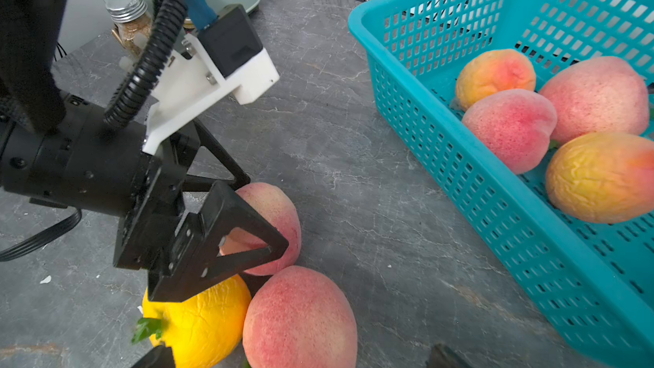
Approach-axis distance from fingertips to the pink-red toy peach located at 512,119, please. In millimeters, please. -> 150
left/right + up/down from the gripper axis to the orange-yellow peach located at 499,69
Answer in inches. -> 7.6 to the right, 2.4 up
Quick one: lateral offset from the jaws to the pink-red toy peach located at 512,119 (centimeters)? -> 17.0 to the right
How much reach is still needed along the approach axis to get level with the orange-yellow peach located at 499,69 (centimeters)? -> 21.5
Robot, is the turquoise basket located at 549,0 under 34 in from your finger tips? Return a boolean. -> True
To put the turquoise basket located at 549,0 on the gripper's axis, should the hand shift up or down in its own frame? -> up
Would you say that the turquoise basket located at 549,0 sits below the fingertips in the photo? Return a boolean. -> False
